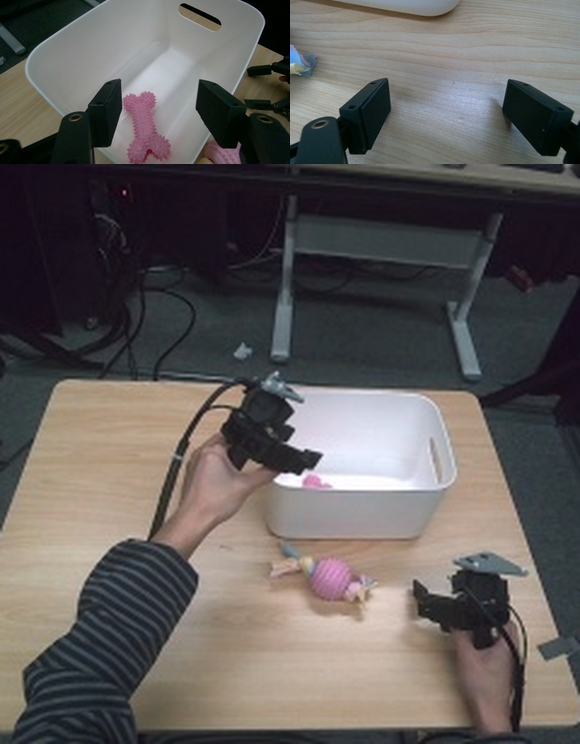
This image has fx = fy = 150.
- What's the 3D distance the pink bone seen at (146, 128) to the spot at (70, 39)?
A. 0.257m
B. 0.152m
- B
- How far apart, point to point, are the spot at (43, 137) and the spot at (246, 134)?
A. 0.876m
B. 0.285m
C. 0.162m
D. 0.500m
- B
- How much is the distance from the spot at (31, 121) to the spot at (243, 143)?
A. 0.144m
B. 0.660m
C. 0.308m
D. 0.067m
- C
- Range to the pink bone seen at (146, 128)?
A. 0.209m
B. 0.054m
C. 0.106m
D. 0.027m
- A
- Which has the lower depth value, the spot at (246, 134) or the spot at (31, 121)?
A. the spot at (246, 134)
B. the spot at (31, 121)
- A
